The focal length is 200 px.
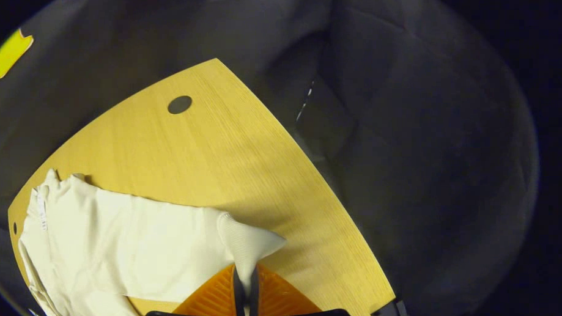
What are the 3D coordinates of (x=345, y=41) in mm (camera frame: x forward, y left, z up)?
(463, -212, 394)

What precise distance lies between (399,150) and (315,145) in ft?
1.726

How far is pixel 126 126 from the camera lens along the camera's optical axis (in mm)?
345

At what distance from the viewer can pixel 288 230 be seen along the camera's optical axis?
0.266 metres

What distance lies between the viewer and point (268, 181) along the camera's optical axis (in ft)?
1.002

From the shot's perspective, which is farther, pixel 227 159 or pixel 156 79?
pixel 156 79

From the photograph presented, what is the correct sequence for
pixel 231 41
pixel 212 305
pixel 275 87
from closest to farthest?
pixel 212 305 → pixel 231 41 → pixel 275 87

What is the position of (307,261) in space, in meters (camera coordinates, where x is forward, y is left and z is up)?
(0.243, -0.044, -0.165)

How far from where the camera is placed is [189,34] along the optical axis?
363mm

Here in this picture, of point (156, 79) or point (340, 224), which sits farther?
point (156, 79)

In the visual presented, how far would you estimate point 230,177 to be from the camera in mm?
304

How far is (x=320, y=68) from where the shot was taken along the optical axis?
66.1 centimetres

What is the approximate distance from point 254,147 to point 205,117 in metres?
0.132

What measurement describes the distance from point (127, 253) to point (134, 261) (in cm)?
2.2

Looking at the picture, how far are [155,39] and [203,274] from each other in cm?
56.9

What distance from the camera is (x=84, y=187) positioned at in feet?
0.780

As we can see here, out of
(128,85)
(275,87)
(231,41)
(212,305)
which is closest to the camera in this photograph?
(212,305)

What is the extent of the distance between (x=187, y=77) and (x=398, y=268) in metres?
1.042

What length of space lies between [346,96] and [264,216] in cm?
53.8

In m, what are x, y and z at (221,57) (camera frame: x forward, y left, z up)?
(0.491, 0.159, 0.344)

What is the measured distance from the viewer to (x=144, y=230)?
23.5cm

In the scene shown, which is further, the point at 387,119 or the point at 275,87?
the point at 275,87

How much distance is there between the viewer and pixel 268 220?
0.895ft
